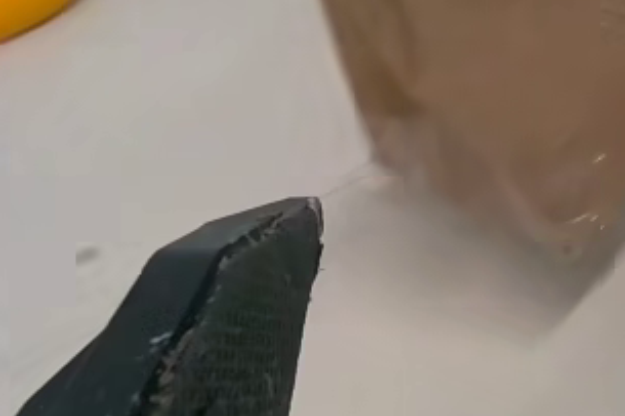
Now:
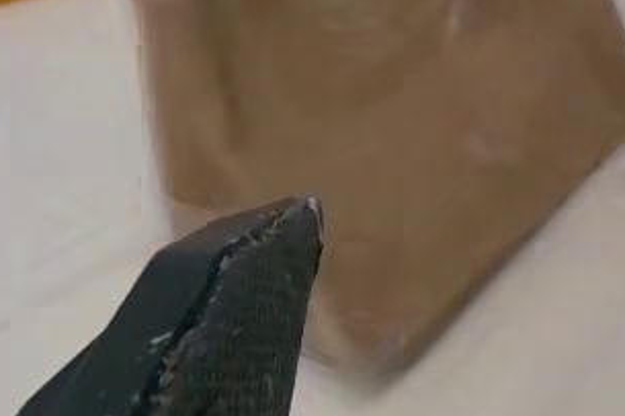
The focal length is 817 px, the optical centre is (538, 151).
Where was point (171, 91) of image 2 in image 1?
moved
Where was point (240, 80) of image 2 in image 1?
moved
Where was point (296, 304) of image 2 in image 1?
on the gripper
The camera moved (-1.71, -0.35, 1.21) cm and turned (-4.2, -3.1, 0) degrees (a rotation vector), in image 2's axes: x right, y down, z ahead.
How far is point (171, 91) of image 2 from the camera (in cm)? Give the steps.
Same point in image 1: it moved, so can't triangulate
Depth ≈ 24.4 cm
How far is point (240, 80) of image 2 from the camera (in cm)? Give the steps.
Same point in image 1: it moved, so can't triangulate
Depth ≈ 25.0 cm
